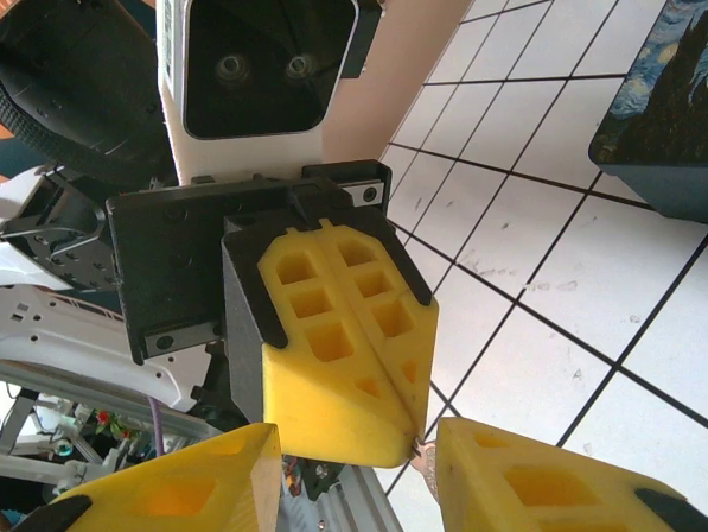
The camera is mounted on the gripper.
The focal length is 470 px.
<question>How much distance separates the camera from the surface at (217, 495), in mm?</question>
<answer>63 mm</answer>
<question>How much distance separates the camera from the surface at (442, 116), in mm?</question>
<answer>610 mm</answer>
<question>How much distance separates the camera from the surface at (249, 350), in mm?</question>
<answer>120 mm</answer>
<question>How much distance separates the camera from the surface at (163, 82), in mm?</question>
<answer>127 mm</answer>
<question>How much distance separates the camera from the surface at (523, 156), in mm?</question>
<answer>442 mm</answer>
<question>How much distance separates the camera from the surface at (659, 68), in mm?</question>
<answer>258 mm</answer>
